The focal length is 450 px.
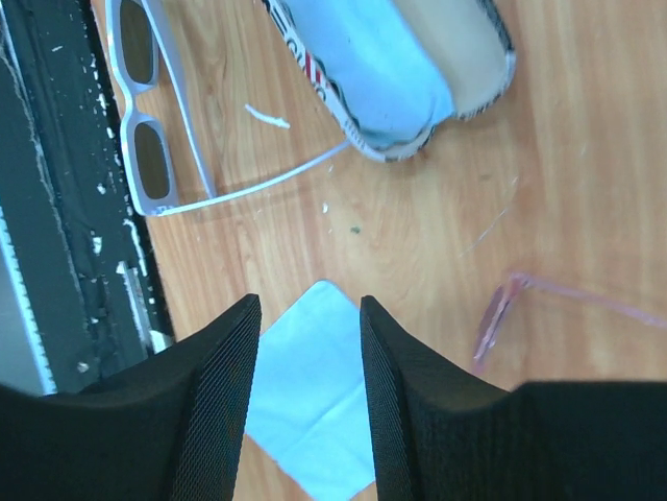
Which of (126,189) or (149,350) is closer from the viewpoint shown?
(126,189)

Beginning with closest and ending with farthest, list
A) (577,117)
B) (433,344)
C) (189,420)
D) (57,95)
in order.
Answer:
(189,420) < (577,117) < (433,344) < (57,95)

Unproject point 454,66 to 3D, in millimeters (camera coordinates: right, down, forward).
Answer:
(66, -100, 244)

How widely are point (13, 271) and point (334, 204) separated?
279 mm

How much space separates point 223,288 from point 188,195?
72 millimetres

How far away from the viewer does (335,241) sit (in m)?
0.306

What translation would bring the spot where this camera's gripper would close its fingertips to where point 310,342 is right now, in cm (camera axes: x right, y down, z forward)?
(-0.9, 4.8, 17.5)

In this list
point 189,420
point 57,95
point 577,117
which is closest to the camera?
point 189,420

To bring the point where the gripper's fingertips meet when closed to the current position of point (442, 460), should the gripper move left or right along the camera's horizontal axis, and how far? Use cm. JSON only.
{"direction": "right", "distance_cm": 2.1}

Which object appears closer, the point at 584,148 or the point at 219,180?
the point at 584,148

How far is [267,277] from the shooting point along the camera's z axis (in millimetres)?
321

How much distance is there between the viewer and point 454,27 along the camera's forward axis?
23.5 cm

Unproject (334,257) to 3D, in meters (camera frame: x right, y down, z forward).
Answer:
(0.000, 0.005, 0.308)

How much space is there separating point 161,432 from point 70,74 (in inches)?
13.71

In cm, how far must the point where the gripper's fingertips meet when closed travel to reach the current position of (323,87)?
14.0

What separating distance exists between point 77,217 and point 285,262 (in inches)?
6.76

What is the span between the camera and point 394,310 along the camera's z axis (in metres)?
0.306

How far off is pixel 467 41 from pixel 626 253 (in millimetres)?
158

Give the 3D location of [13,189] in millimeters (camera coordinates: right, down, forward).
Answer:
(-255, -49, 349)

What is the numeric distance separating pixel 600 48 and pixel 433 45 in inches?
3.70

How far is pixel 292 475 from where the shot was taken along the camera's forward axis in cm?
34.9

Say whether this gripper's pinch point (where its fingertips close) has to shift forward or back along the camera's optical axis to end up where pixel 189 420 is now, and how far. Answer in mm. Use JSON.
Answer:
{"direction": "back", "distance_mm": 76}

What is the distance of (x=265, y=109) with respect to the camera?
298mm

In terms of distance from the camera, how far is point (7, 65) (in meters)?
0.325

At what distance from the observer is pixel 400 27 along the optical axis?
25.7cm

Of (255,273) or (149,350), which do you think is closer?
(255,273)

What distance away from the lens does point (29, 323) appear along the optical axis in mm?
373
